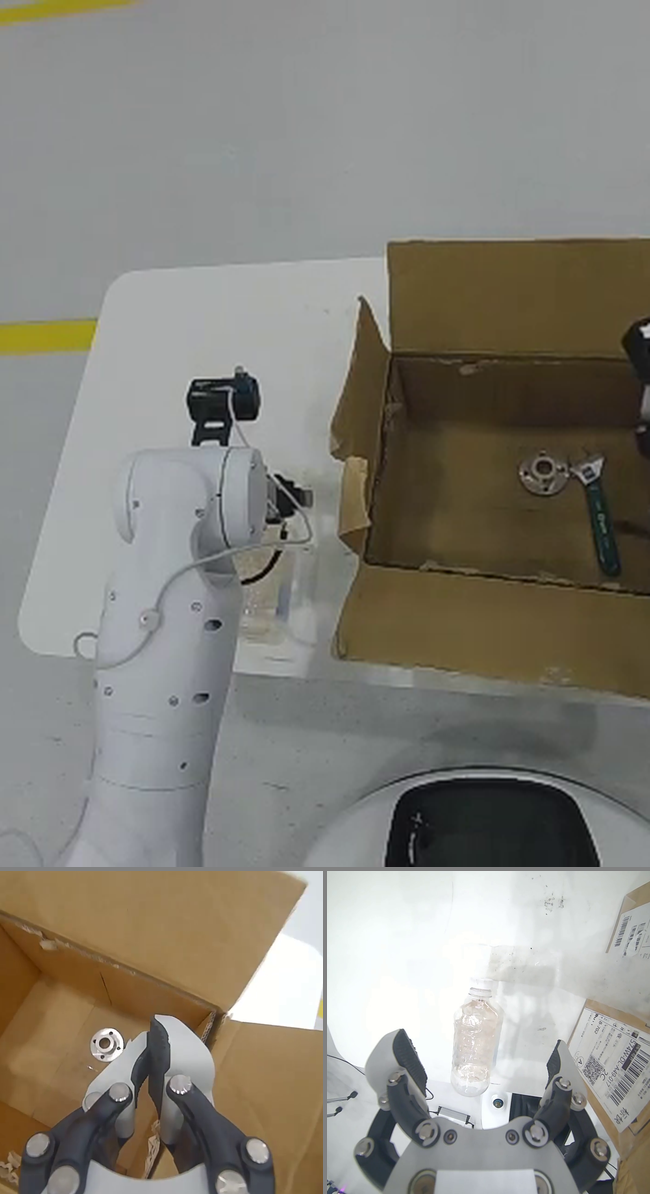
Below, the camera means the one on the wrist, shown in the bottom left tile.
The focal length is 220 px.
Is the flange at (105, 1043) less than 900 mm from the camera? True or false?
true
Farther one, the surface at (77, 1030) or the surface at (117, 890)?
the surface at (77, 1030)
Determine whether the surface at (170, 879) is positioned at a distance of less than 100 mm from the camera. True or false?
false
